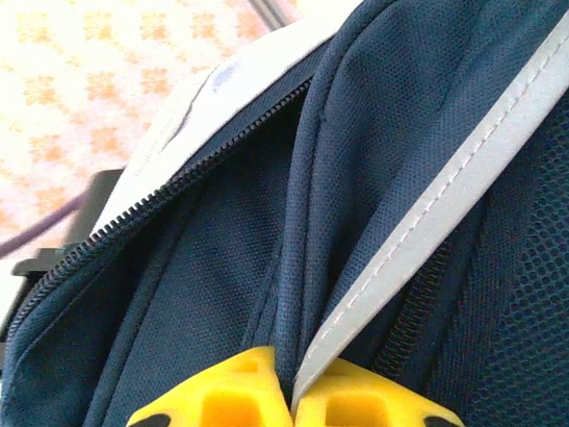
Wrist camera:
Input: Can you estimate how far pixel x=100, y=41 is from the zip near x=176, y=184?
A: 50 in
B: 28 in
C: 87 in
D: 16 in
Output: B: 28 in
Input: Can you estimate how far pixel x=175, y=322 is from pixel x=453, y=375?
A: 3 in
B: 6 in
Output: A: 3 in
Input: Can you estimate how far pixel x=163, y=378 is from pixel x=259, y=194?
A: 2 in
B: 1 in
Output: A: 2 in
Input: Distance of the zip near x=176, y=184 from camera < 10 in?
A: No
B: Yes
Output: B: Yes
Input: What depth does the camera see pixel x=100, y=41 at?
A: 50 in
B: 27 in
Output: B: 27 in
